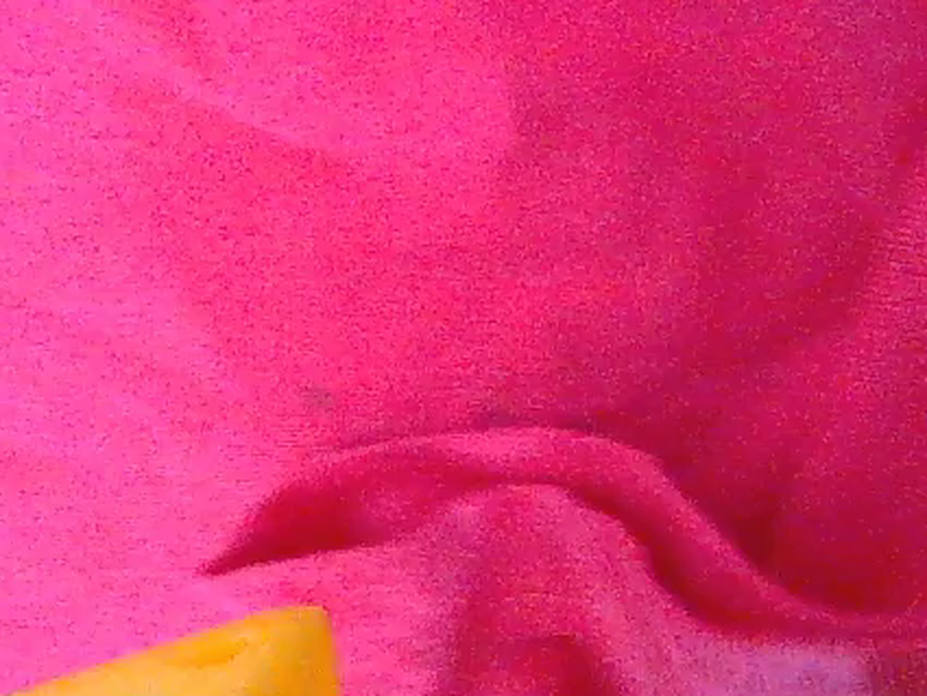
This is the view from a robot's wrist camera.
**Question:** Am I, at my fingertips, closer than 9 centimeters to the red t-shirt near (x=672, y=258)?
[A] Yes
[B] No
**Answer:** [A]

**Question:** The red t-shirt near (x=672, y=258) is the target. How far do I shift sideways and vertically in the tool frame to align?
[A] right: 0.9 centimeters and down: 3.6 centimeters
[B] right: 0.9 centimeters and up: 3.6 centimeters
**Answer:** [B]

